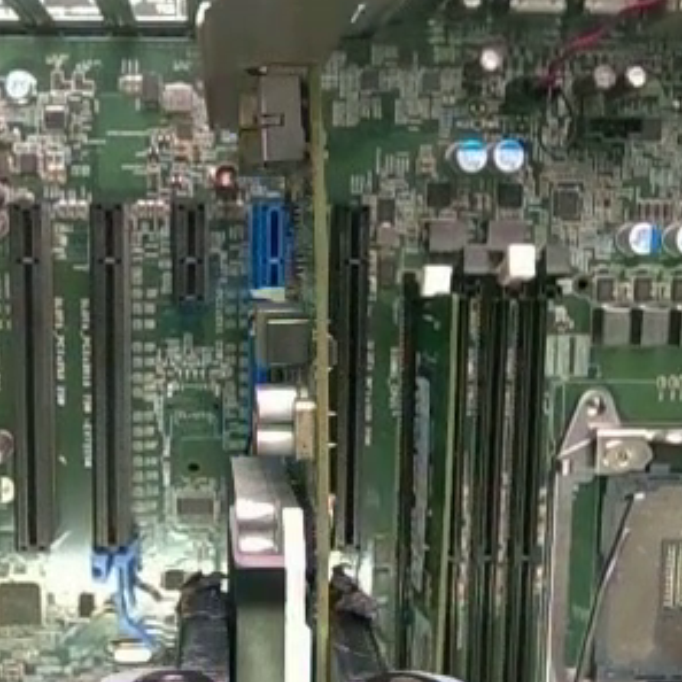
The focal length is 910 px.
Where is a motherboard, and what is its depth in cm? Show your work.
Pixel: (605, 256)
Endpoints: (383, 637), (390, 38)
Size in pixels = √((390 - 383)² + (637 - 38)²) = 599 px
Real size ≈ 15.9 cm
Depth = focal length × real size / size in pixels = 910 × 15.9 / 599 = 24.2 cm
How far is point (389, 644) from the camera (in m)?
0.245
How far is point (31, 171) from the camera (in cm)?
23.0
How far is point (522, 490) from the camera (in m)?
0.242
